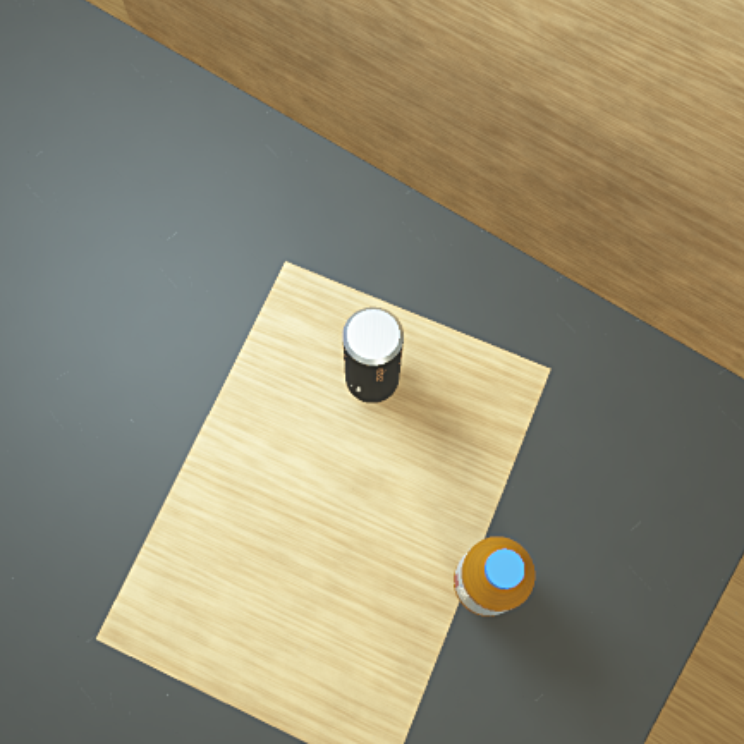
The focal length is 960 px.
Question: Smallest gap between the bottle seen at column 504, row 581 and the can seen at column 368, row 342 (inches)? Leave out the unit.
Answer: 6.5

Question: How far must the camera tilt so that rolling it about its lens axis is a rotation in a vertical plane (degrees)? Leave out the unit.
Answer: 73

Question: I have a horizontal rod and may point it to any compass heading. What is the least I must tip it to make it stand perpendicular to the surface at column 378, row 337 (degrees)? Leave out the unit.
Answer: 90

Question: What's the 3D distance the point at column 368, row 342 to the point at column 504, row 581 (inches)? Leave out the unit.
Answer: 8.8

